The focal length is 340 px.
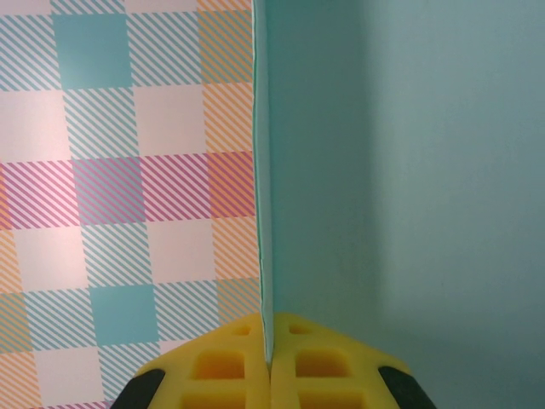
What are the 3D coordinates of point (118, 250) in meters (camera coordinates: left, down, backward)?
(0.204, 0.061, -0.456)

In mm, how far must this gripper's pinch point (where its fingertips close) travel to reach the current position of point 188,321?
422

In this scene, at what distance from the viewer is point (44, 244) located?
1.478 ft

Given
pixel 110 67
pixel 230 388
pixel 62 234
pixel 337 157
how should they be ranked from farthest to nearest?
pixel 62 234 → pixel 110 67 → pixel 337 157 → pixel 230 388

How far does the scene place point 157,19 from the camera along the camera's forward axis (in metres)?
0.414

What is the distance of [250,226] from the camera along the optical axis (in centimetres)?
45.8

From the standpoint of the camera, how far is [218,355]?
0.071m

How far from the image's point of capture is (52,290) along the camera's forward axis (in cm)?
46.1

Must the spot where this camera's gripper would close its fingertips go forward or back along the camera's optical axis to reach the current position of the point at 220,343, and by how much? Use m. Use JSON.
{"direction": "back", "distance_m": 0.020}

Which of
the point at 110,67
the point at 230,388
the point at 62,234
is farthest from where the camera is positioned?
the point at 62,234

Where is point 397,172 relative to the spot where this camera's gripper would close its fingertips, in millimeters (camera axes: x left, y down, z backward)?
(-40, -46, -12)

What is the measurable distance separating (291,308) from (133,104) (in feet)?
1.352

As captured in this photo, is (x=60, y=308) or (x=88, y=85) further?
(x=60, y=308)

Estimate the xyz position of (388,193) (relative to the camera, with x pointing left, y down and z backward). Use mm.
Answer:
(-38, -4, -104)

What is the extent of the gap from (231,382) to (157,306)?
0.450m

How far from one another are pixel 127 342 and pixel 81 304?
84 millimetres

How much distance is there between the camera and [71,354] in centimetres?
47.6

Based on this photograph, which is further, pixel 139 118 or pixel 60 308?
pixel 60 308

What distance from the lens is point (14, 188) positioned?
1.435ft

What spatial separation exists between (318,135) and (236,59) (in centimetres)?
37.4

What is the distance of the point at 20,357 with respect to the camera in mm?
474

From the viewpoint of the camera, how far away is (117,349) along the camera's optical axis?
47.9 cm

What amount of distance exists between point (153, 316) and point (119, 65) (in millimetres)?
341

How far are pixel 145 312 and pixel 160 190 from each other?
17.6 centimetres

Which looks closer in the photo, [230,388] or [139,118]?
[230,388]

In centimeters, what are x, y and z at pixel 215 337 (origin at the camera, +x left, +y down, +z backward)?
(1.2, 3.0, -7.5)

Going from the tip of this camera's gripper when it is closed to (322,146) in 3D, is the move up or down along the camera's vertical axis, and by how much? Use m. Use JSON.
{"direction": "up", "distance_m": 0.052}
